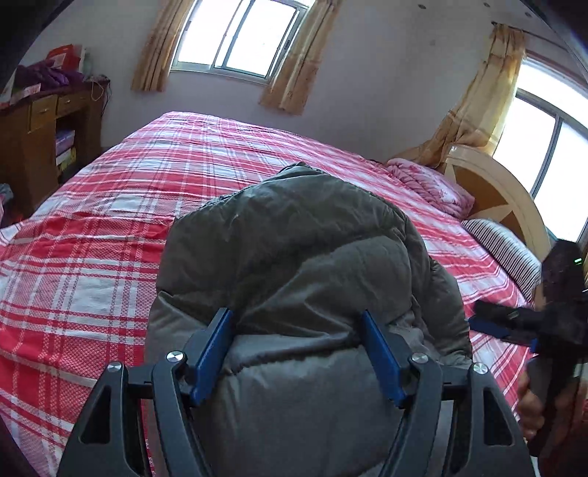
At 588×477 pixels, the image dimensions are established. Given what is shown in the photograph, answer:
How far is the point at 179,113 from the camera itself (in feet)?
2.98

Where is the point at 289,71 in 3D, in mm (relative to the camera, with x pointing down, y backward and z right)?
(-1548, -1477, -58)

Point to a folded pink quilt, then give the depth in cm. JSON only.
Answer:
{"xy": [430, 180], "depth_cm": 111.2}

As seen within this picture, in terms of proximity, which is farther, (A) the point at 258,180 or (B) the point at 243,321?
(A) the point at 258,180

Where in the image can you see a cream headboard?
(500, 191)

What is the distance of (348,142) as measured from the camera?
83.42 inches

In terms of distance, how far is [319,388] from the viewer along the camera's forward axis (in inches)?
3.36

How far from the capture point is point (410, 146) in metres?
1.70

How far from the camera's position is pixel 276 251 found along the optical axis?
4.95 inches

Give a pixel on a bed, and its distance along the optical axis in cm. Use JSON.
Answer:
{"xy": [110, 257], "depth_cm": 17.9}

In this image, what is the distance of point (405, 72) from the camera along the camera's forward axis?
1600mm

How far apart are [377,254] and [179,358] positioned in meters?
0.12

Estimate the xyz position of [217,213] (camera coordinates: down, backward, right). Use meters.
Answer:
(-0.024, -0.131, -0.049)

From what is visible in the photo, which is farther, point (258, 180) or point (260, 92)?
point (260, 92)

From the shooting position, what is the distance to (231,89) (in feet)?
5.02

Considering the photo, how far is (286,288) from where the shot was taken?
0.391ft

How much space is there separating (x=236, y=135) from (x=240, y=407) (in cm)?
88.5

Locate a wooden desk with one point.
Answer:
(40,139)

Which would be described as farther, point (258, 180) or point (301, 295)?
point (258, 180)

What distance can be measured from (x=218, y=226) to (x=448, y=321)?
0.669ft

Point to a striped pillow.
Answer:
(504, 246)

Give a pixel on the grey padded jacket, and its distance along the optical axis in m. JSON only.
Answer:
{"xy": [305, 264], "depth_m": 0.124}

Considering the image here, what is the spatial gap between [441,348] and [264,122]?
2.13m
